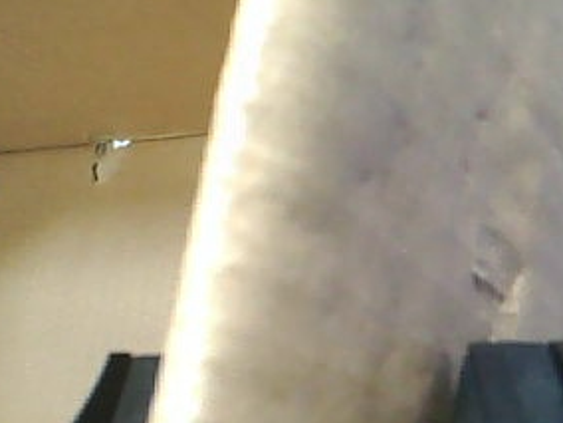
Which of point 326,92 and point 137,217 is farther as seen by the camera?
point 137,217

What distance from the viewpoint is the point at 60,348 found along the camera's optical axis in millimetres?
379

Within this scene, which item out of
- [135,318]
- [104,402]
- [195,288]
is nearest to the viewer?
[195,288]

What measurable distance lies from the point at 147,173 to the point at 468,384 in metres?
0.30

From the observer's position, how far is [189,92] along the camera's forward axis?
361mm

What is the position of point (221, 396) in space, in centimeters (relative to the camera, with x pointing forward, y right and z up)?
(7.4, -0.4, -1.4)

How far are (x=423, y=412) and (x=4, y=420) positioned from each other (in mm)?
309

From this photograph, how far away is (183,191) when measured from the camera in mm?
384

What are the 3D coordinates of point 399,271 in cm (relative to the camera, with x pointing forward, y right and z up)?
(9.3, 1.1, -0.6)

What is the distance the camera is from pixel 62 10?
1.043 ft

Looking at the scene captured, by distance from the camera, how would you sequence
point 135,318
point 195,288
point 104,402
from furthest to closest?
1. point 135,318
2. point 104,402
3. point 195,288

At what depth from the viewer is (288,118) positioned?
79 millimetres

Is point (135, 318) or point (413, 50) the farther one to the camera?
point (135, 318)

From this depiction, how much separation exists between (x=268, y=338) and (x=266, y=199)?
0.036 feet

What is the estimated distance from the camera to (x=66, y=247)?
15.66 inches

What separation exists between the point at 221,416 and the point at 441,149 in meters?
0.04

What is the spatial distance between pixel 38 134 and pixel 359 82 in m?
0.33

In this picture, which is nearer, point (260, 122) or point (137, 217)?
point (260, 122)

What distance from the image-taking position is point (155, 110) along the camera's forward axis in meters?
0.37

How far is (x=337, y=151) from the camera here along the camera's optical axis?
8.4 cm

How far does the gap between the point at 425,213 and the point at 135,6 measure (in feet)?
0.76

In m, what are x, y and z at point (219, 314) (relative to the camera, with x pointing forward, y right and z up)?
(0.074, -0.005, -0.008)

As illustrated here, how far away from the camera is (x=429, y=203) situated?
0.10 m
